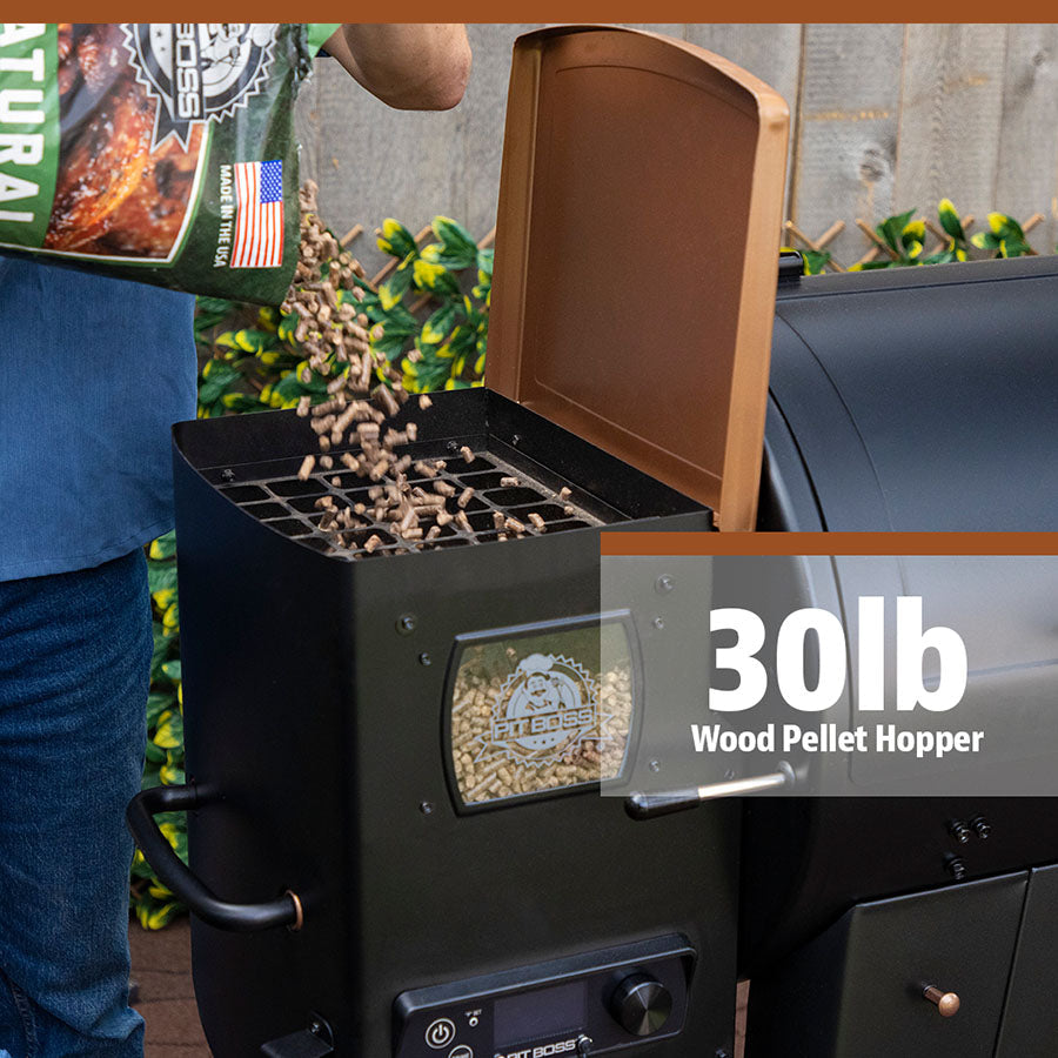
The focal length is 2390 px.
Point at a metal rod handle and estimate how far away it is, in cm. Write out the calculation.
Pixel: (188, 879)
Edge pixels: (129, 802), (296, 929)
Size in pixels = √((296 - 129)² + (929 - 802)²) = 210 px
Actual size ≈ 16.1 cm
Distance = focal length × actual size / size in pixels = 2390 × 16.1 / 210 = 183.2 cm
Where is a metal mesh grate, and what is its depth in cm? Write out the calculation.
Pixel: (461, 474)
Edge pixels: (221, 491), (616, 513)
Size in pixels = √((616 - 221)² + (513 - 491)²) = 396 px
Actual size ≈ 31.7 cm
Distance = focal length × actual size / size in pixels = 2390 × 31.7 / 396 = 191.3 cm
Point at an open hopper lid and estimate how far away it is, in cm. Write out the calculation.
Pixel: (641, 255)
Edge pixels: (609, 29), (722, 527)
Size in pixels = √((722 - 609)² + (527 - 29)²) = 511 px
Actual size ≈ 40.3 cm
Distance = focal length × actual size / size in pixels = 2390 × 40.3 / 511 = 188.5 cm
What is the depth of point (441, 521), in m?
1.834
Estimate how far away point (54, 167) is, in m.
1.669
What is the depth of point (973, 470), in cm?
185.8
